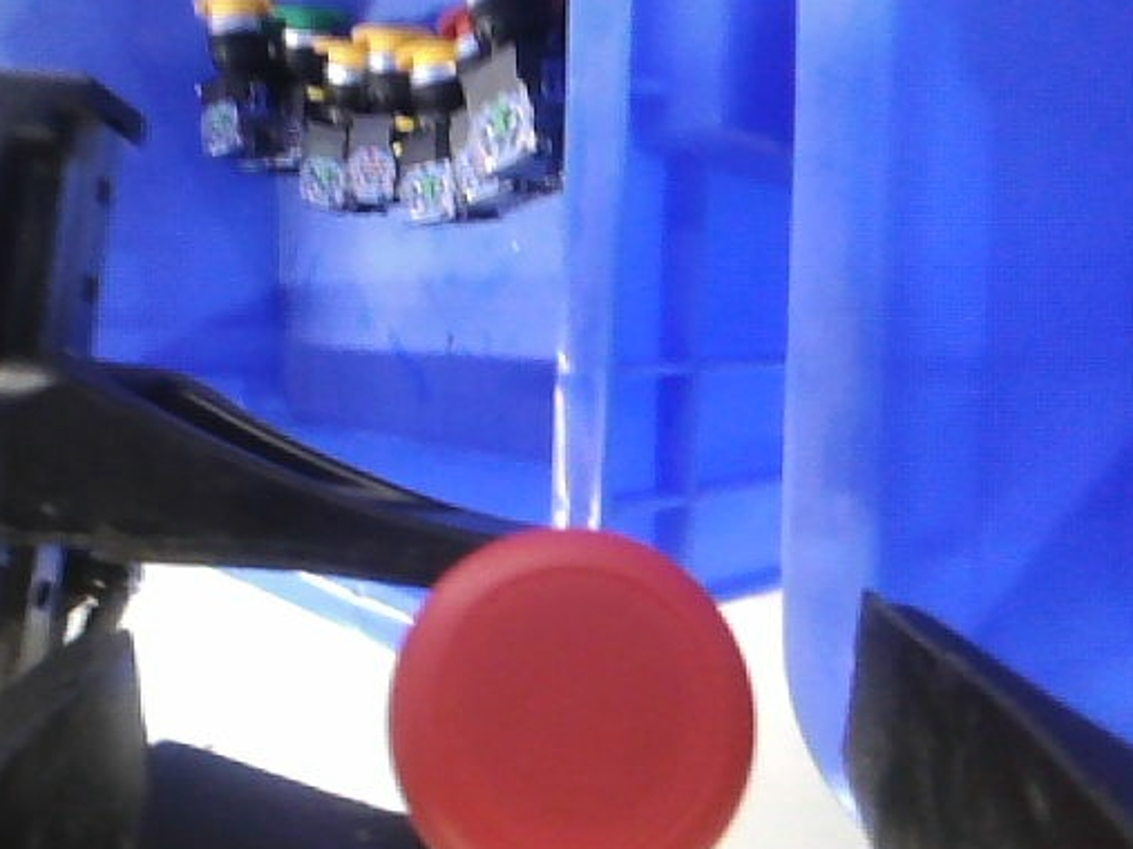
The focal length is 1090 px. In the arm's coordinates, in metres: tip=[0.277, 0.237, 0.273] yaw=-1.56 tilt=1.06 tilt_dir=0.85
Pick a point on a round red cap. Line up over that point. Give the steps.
Round red cap: at (570, 725)
Spot straight below the gripper: (496, 701)
Error right in the picture ~ 0.013 m
Error up in the picture ~ -0.002 m
Picture right, in the arm's axes = (cos(yaw), sin(yaw)) = (cos(-1.56), sin(-1.56)) = (0.011, -1.000)
Picture up, in the arm's axes = (-sin(yaw), cos(yaw)) = (1.000, 0.011)
Move = error right * picture right + error up * picture up = 0.013 * (0.011, -1.000) + (-0.002) * (1.000, 0.011) = (-0.002, -0.013) m
New position = tip + move = (0.277, 0.237) + (-0.002, -0.013) = (0.275, 0.224) m
Length of the move = sqrt((-0.002)**2 + (-0.013)**2) = 0.013 m
Lined up to begin with (within 0.02 m)? 0.013 < 0.02, so yes
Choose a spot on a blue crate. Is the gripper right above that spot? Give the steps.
Blue crate: at (660, 226)
Spot straight below the gripper: (496, 701)
Error right in the picture ~ -0.031 m (as if seen from straight overhead; perspective puts the point's pixel right of the landing spot)
Error up in the picture ~ 0.082 m
Picture right, in the arm's axes = (cos(yaw), sin(yaw)) = (cos(-1.56), sin(-1.56)) = (0.011, -1.000)
Picture up, in the arm's axes = (-sin(yaw), cos(yaw)) = (1.000, 0.011)
Move = error right * picture right + error up * picture up = -0.031 * (0.011, -1.000) + 0.082 * (1.000, 0.011) = (0.082, 0.032) m
New position = tip + move = (0.277, 0.237) + (0.082, 0.032) = (0.359, 0.269) m
Length of the move = sqrt(0.082**2 + 0.032**2) = 0.088 m
Lined up (within 0.02 m)? 0.088 >= 0.02, so no
